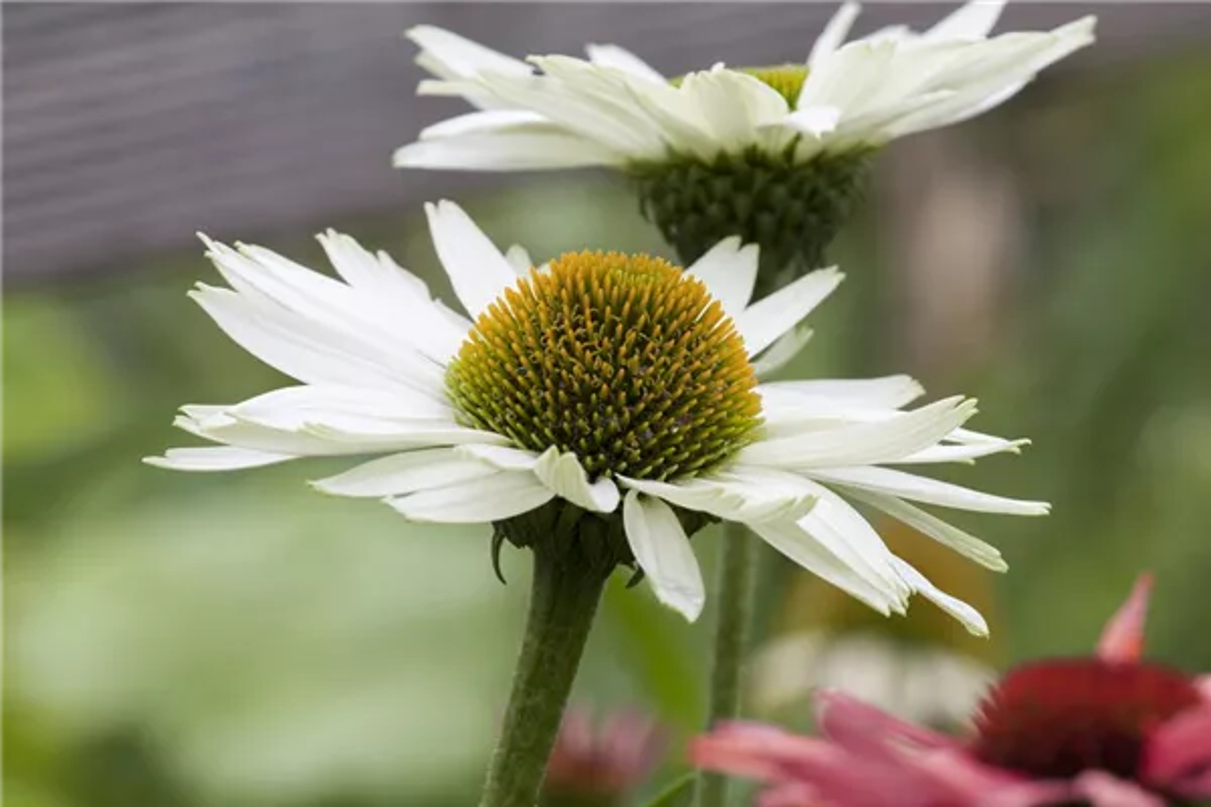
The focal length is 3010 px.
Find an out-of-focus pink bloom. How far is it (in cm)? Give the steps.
Location: (602, 757)
Endpoints: (543, 785), (661, 729)
Apparent size = √((661 − 543)² + (785 − 729)²) = 131 px
Physical size ≈ 2.6 cm
Depth = focal length × physical size ÷ apparent size = 3010 × 2.6 ÷ 131 = 59.7 cm
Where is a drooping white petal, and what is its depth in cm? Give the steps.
Location: (323, 432)
Endpoints: (174, 424), (505, 440)
Apparent size = √((505 − 174)² + (440 − 424)²) = 331 px
Physical size ≈ 4.2 cm
Depth = focal length × physical size ÷ apparent size = 3010 × 4.2 ÷ 331 = 38.2 cm
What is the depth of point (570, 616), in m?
0.394
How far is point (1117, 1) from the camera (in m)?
0.813
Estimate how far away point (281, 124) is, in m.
0.805
